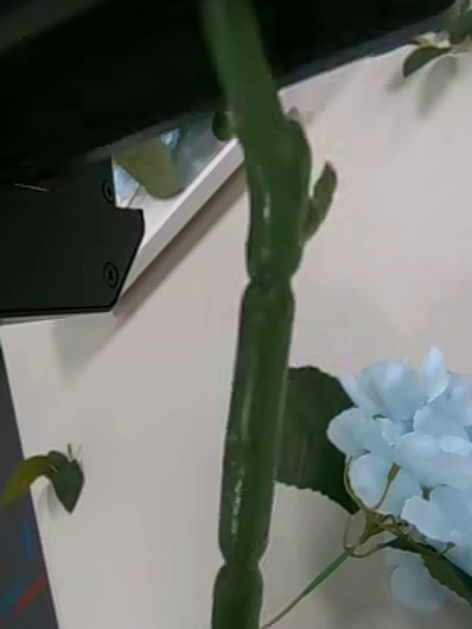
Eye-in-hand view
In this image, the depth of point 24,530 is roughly 203.8cm.
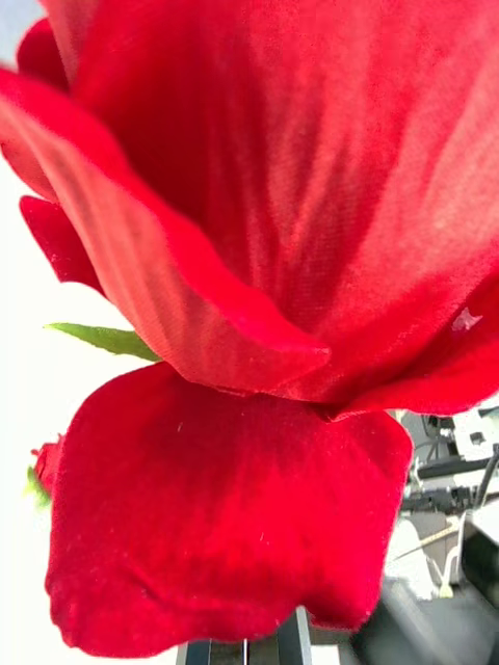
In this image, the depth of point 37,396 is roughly 44.0cm.
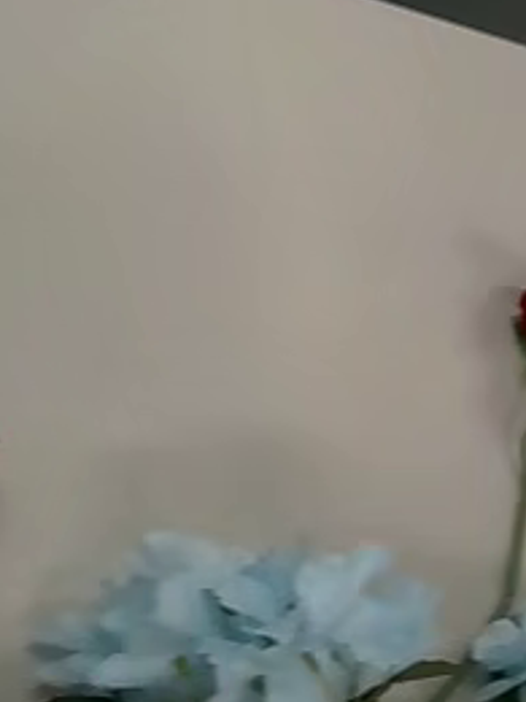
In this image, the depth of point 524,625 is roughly 54.4cm.
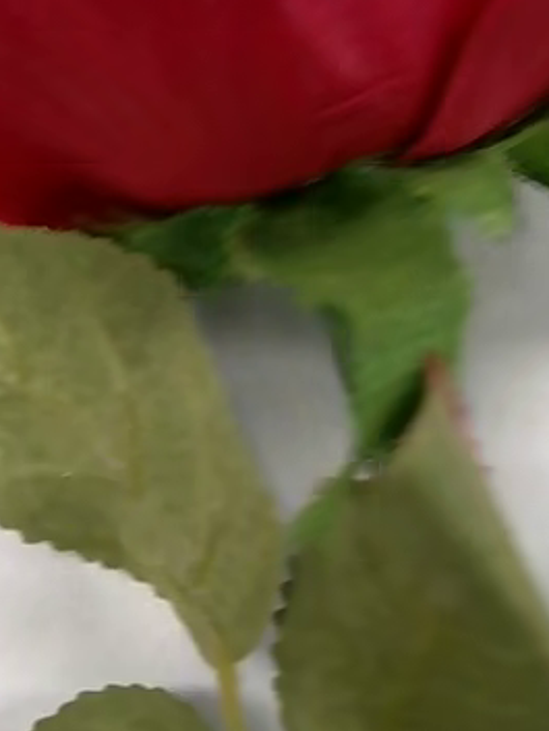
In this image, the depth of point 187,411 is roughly 7.6cm.
